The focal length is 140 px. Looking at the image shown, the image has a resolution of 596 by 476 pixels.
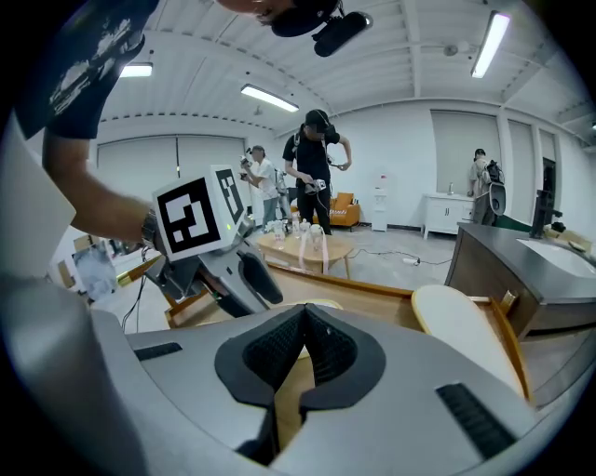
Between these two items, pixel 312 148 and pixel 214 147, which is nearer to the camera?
pixel 312 148

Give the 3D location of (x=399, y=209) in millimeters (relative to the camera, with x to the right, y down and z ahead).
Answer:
(1934, -581, 2566)

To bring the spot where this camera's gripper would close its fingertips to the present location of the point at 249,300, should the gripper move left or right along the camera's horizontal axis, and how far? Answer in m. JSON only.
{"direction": "left", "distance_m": 0.053}

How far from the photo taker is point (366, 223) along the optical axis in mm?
3086

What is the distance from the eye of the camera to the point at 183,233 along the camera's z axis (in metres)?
0.09

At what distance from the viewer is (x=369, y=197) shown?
9.426 ft

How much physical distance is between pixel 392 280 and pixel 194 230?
5.134 ft

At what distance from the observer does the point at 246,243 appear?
0.19m

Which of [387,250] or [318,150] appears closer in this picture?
[318,150]

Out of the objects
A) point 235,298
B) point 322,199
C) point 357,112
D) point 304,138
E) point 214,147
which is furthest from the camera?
point 214,147

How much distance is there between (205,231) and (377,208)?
2.96m

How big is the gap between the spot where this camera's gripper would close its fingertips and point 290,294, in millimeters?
205

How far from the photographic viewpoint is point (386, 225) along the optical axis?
2.61m

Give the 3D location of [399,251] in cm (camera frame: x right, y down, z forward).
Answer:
(134.8, 19.5, 178.2)

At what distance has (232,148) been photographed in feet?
10.01

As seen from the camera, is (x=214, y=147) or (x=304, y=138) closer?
(x=304, y=138)

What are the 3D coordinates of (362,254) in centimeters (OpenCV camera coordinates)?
(79.4, 22.7, 185.5)

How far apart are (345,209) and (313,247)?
2.03 m

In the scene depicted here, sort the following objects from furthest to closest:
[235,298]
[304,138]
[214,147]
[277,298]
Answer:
[214,147]
[304,138]
[277,298]
[235,298]

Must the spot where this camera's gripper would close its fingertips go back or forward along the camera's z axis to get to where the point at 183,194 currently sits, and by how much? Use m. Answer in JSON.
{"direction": "back", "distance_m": 0.019}

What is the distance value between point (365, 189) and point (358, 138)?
1142 mm

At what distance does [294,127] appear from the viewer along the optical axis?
322.5cm

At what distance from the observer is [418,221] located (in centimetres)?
239.2

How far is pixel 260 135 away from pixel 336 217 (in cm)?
318.9

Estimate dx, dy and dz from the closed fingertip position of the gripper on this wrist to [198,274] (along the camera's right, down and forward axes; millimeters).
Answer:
(-95, -17, 8)

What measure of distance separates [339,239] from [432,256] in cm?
147.5

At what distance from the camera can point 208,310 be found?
0.841 feet
